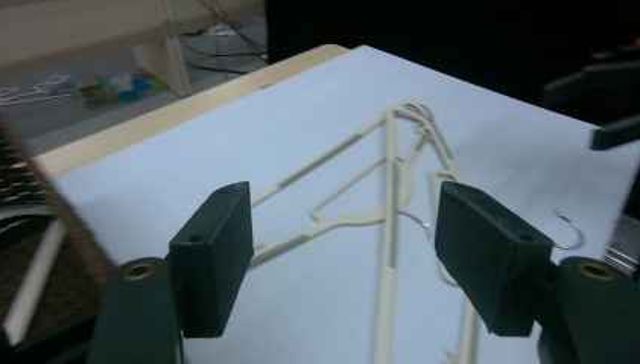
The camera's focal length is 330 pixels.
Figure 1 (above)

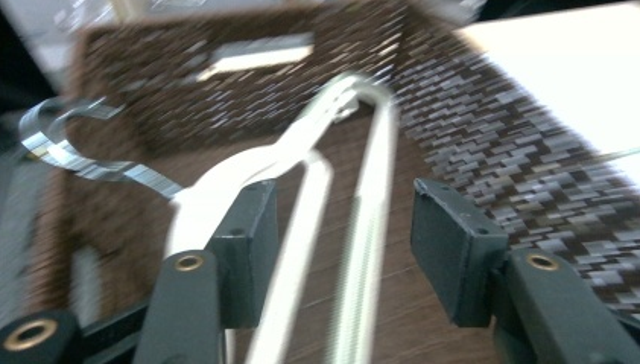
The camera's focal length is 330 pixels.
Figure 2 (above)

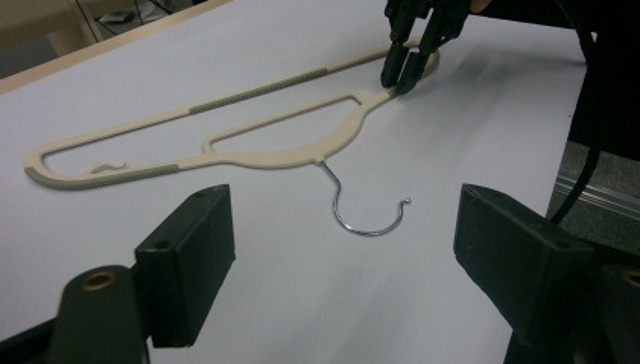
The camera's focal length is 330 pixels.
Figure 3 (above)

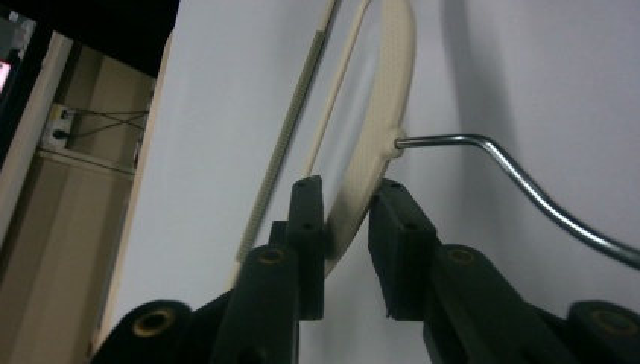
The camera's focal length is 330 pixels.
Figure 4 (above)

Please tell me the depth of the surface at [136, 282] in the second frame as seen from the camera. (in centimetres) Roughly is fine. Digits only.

21

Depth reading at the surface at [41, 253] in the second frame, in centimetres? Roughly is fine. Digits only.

13

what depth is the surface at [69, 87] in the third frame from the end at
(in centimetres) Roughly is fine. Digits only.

19

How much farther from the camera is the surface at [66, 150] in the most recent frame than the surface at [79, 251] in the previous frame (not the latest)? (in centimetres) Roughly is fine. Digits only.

113

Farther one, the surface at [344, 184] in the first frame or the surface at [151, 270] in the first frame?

surface at [344, 184] in the first frame

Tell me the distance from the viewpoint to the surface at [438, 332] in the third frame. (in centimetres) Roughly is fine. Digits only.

17

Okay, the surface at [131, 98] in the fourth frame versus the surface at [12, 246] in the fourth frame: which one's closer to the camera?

surface at [12, 246] in the fourth frame

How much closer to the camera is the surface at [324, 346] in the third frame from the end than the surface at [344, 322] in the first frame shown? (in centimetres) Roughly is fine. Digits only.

6

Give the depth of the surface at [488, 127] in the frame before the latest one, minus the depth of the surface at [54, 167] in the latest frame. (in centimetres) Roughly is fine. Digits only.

-102

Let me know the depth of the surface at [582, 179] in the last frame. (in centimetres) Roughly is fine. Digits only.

10

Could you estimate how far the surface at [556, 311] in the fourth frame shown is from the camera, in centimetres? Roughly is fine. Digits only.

10

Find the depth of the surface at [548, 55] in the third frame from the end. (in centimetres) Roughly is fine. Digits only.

46

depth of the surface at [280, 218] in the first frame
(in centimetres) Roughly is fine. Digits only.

35

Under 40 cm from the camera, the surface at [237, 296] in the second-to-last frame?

Yes

